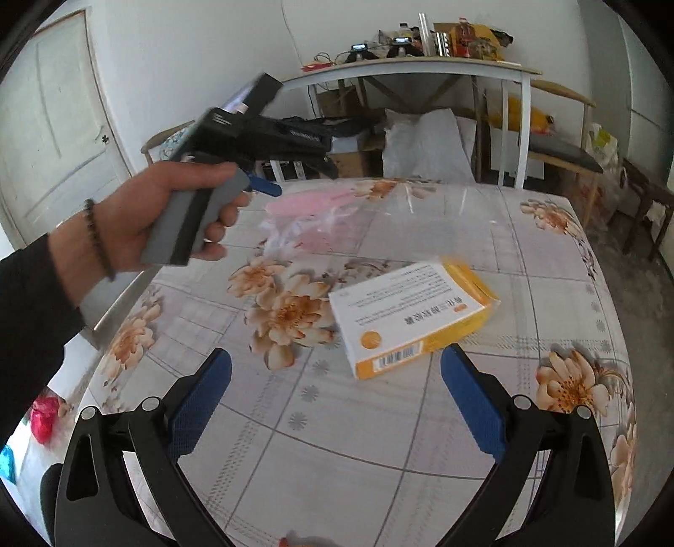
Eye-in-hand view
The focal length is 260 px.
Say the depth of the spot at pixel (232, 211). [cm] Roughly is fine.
That's 20 centimeters.
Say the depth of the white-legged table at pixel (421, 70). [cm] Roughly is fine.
That's 61 centimeters.
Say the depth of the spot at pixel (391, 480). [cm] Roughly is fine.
That's 13 centimeters.
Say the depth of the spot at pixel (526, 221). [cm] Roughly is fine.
That's 29 centimeters.
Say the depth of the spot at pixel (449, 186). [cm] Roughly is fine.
That's 38 centimeters.
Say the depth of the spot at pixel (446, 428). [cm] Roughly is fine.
That's 15 centimeters.
